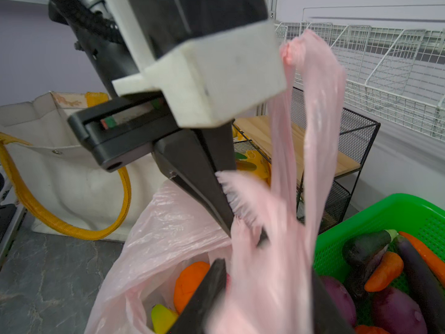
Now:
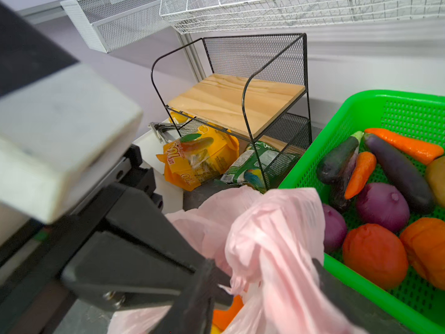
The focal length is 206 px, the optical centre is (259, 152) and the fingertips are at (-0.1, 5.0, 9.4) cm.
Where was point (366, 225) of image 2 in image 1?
[380, 329]
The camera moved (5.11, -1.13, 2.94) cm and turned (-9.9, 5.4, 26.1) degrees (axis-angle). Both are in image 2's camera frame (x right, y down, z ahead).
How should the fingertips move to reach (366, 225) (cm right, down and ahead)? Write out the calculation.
In image 1: (380, 329)
Lens distortion: small, but non-square pixels can throw off triangulation
Depth ≈ 28.0 cm
Right of the camera ≈ 14.5 cm
Down from the camera ≈ 9.3 cm
From the fingertips = (right, down, depth) - fingertips = (14.5, 9.3, 28.0) - (-0.1, 5.0, 9.4) = (14.6, 4.3, 18.6) cm
Between the fingers? no
